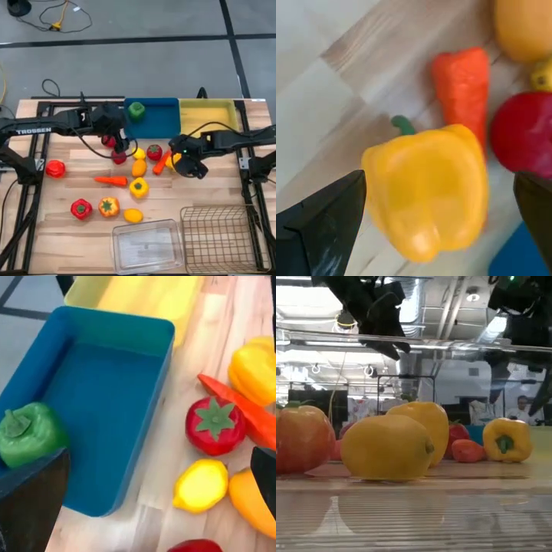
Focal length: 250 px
Q1. Can you confirm the blue tray at (x=101, y=391) lies to the right of the end effector?
A1. No.

Q2. If the gripper moves 7 inches in the direction it points, is it still short of the blue tray at (x=101, y=391), or not?
A2. Yes.

